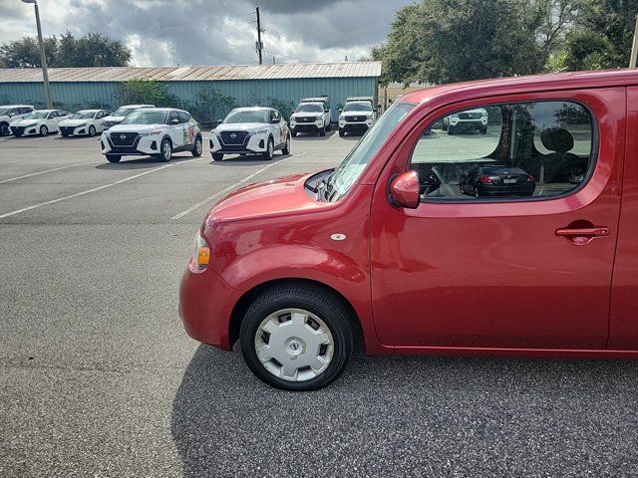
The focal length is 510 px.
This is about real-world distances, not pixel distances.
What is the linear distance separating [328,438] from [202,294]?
110 centimetres

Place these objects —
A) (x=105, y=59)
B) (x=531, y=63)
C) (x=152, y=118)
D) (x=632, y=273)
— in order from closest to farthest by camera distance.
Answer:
(x=632, y=273) < (x=152, y=118) < (x=531, y=63) < (x=105, y=59)

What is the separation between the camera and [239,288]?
296 centimetres

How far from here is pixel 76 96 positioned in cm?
4062

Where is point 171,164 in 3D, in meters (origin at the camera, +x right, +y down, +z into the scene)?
(-4.45, -2.25, 15.57)

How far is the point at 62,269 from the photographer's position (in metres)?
5.61

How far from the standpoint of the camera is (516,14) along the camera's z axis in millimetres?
31156

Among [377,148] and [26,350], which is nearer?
[377,148]

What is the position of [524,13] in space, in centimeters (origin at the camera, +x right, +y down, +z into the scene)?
(1341, -1471, 3350)

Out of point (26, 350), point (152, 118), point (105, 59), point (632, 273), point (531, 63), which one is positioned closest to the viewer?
point (632, 273)

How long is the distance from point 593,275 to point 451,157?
1.02 meters

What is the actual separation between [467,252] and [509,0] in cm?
3285

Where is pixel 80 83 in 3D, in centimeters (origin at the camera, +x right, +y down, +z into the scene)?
(-1873, -1224, 4034)

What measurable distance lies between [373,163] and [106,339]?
8.05 feet

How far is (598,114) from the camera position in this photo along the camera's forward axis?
2654 millimetres

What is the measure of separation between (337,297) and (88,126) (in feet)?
96.7

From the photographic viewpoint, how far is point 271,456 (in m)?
2.54

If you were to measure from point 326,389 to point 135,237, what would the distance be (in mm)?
4688

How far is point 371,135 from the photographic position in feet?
10.8

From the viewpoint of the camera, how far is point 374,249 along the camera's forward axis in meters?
2.82

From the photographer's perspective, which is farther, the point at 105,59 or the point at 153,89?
the point at 105,59

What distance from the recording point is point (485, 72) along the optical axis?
32.0 metres

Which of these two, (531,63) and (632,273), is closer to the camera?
(632,273)
